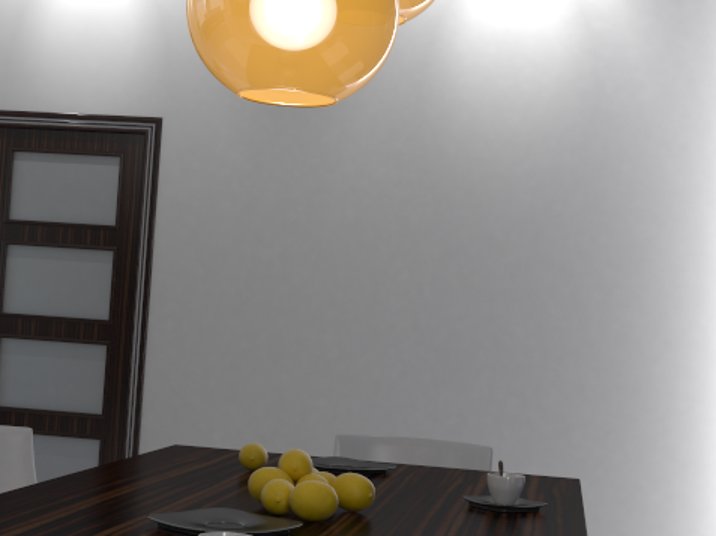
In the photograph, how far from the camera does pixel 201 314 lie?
623 cm

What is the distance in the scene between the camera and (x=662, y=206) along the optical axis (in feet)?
19.5

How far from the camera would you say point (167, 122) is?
20.7ft

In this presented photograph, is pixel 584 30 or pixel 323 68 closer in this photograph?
pixel 323 68

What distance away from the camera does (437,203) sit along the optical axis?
240 inches

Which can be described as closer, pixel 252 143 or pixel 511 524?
pixel 511 524

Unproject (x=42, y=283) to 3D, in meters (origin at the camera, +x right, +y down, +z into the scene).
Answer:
(-1.51, 0.07, 6.40)

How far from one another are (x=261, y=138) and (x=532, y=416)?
1.79 metres

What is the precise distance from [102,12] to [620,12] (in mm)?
2422

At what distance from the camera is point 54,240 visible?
638 cm

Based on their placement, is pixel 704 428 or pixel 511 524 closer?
pixel 511 524

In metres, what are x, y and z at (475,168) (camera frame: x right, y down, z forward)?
(0.53, -0.45, 6.07)

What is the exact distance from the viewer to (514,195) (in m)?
6.04

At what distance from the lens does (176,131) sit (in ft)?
20.7

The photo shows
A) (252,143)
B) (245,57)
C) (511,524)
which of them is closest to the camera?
(245,57)

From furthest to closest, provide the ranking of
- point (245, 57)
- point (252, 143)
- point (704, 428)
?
point (252, 143) → point (704, 428) → point (245, 57)

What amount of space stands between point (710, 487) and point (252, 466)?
10.7 ft

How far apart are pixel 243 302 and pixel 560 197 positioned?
153 cm

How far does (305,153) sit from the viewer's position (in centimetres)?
620

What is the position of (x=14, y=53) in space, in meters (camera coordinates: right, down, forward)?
(-1.65, -1.03, 6.44)

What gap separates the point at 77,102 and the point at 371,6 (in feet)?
14.7

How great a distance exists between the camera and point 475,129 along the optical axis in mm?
6082

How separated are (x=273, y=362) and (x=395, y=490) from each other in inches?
125
